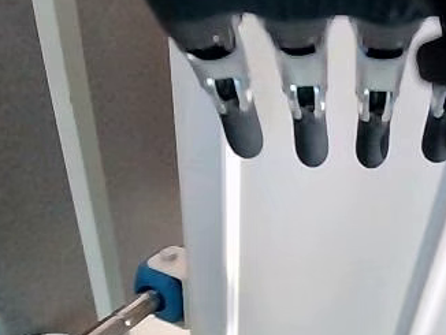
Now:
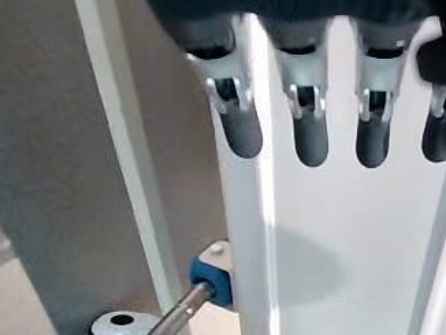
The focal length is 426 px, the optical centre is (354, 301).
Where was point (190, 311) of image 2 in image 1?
[130, 322]
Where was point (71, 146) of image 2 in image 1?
[11, 145]
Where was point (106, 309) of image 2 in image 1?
[36, 331]
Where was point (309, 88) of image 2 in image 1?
on the gripper
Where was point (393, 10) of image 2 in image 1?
on the gripper
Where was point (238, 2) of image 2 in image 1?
on the gripper
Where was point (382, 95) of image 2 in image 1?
on the gripper
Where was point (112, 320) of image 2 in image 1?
out of view
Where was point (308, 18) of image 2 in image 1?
on the gripper
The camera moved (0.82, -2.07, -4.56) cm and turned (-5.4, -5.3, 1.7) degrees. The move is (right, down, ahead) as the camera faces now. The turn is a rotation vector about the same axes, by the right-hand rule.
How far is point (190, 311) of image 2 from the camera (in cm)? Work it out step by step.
Same point in image 1: (130, 322)
Lens distortion: small
Corrected for the turn = (130, 322) rotated by (5.4, 5.3, -1.7) degrees = (178, 288)
Shift in y = 288 - 311 = -23 px
Pixels from centre = 288 - 301 = -13 px
Depth = (focal length * move down - pixels from centre * move ahead) / shift = (426 * (-2.07) - (-13) * (-4.56)) / (-23) = (-881.82 - 59.28) / (-23) = -941.1 / (-23) = 40.9 cm
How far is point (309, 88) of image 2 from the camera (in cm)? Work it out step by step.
Same point in image 1: it moves with the camera, so can't triangulate
Depth by eye ≈ 16.1 cm
